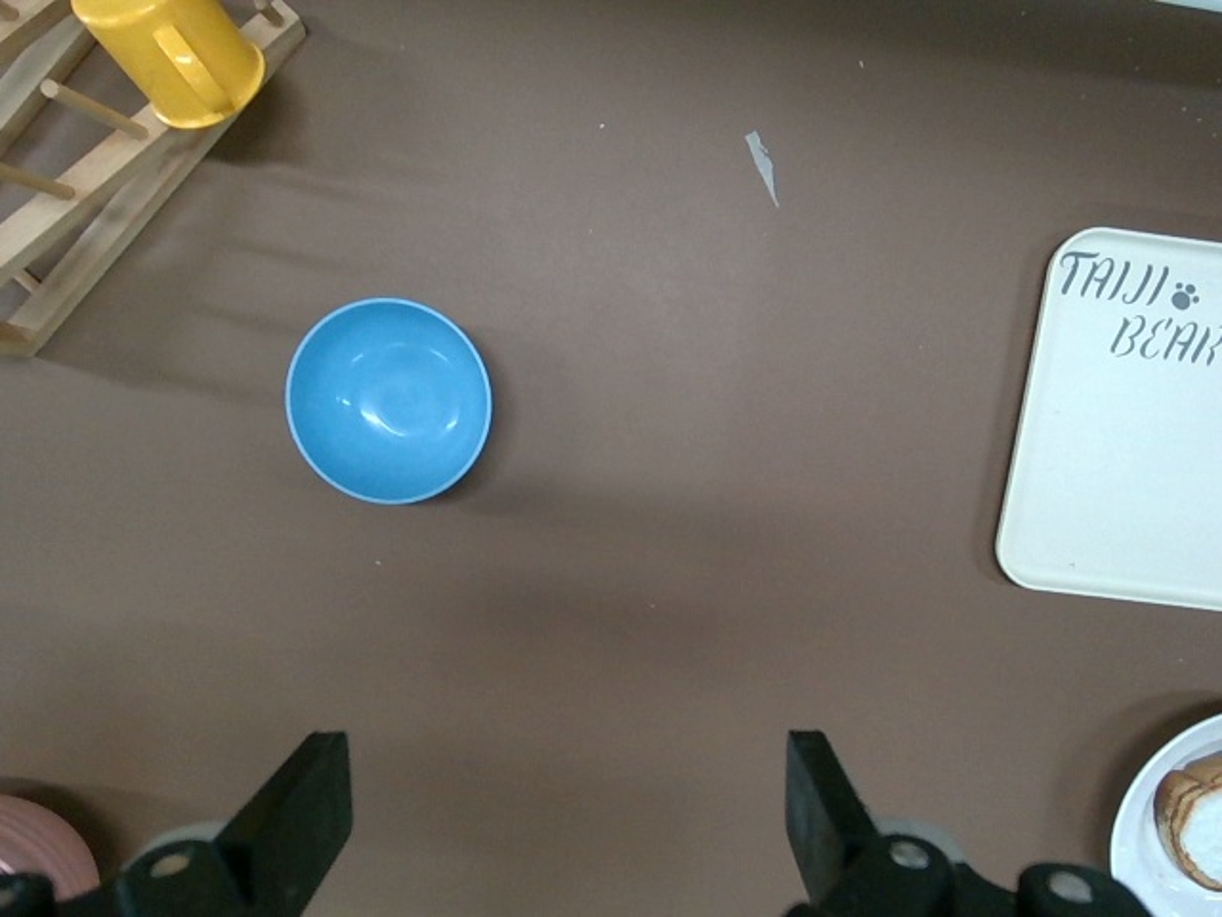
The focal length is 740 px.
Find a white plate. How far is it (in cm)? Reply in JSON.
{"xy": [1146, 820], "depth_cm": 57.3}
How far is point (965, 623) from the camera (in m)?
0.563
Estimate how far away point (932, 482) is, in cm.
54.9
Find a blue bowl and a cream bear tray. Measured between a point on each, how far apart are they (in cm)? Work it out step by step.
Blue bowl: at (386, 402), depth ~ 52.5 cm
Cream bear tray: at (1127, 440), depth ~ 54.5 cm
Gap in the image plane ~ 54.4 cm
Depth gap = 54.5 - 52.5 = 2.0 cm
Distance = sqrt(gap in the image plane**2 + depth gap**2) = sqrt(54.4**2 + 2.0**2) = 54.4 cm
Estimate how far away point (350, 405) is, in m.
0.519
